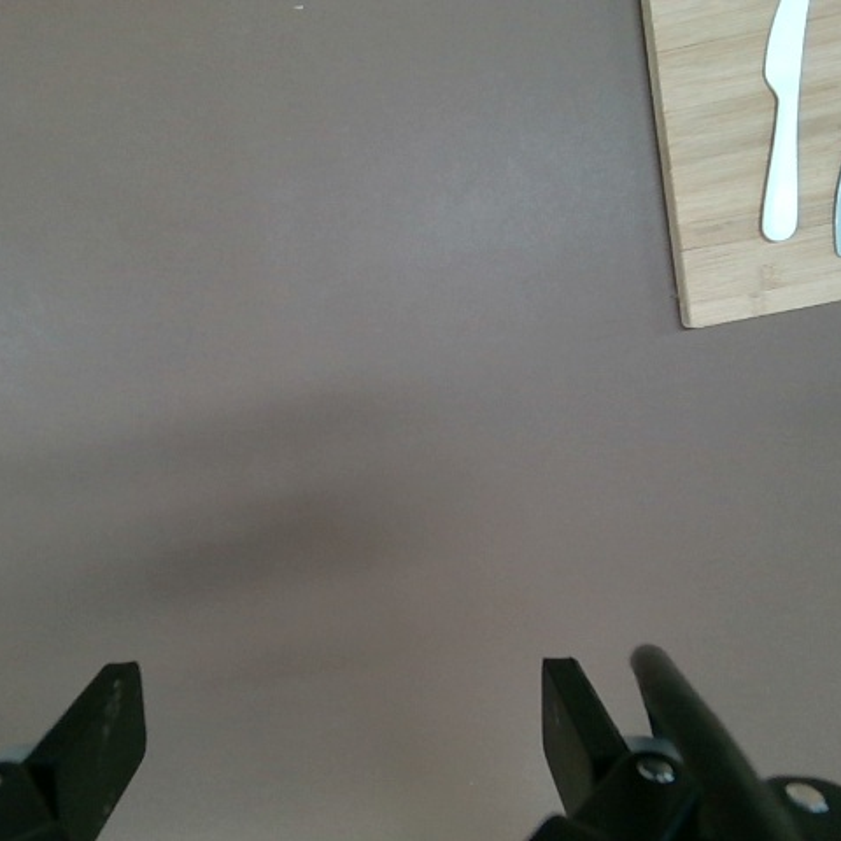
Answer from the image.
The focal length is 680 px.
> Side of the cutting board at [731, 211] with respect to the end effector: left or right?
right
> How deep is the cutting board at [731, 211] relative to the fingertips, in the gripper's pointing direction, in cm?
32.2
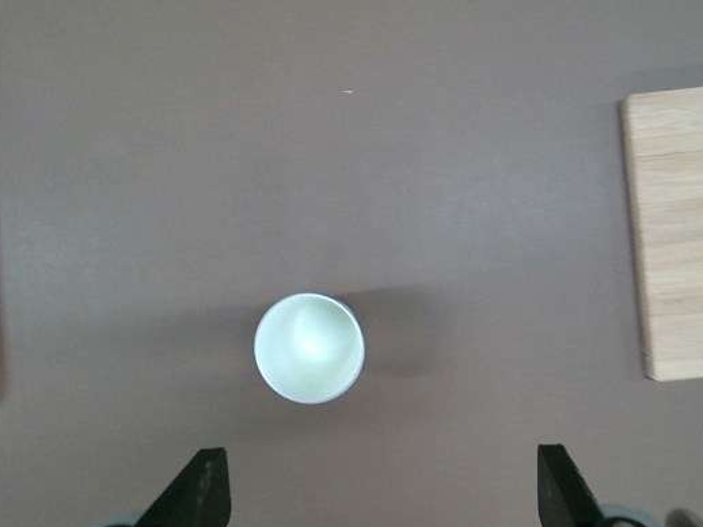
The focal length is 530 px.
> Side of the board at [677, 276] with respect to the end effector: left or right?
right
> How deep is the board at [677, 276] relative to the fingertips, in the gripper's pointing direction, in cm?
27.1
